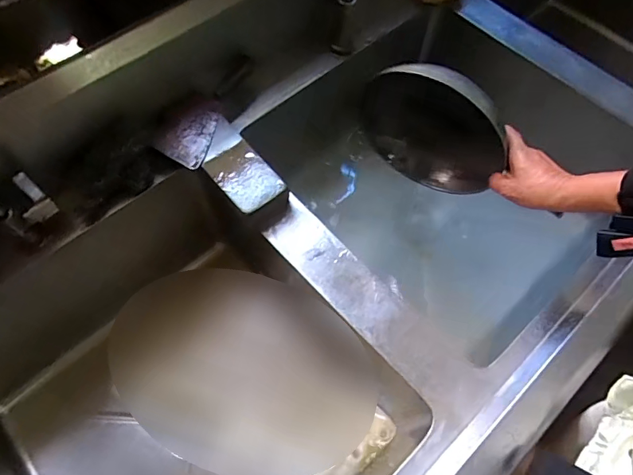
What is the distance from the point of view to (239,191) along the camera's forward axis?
618 mm

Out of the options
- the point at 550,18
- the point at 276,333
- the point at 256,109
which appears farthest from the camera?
the point at 550,18

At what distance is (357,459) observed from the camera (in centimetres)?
72.6

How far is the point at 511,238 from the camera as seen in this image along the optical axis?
2.705ft

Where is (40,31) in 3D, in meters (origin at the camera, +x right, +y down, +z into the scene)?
(-0.400, -0.299, 0.642)

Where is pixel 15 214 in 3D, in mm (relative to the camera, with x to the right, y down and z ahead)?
(-388, -30, 570)

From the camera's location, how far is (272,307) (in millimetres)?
818

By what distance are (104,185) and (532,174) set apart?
0.578m

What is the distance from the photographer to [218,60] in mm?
689

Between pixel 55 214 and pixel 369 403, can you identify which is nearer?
pixel 55 214

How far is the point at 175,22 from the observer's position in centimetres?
60.7

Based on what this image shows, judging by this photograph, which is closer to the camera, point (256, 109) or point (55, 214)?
point (55, 214)

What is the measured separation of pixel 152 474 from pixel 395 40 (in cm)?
91.8

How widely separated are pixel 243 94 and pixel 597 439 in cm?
68.1

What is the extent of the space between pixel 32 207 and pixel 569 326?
71.0 centimetres

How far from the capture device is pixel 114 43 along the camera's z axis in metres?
0.571

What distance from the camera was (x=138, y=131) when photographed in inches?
26.92

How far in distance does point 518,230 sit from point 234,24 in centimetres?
59.9

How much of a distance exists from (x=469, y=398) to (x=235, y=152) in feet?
1.490

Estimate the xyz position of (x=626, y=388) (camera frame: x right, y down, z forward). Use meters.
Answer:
(0.305, 0.148, 0.436)

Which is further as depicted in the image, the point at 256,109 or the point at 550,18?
the point at 550,18

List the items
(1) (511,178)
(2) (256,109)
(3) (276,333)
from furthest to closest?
1. (3) (276,333)
2. (2) (256,109)
3. (1) (511,178)

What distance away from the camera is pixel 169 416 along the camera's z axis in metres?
0.783
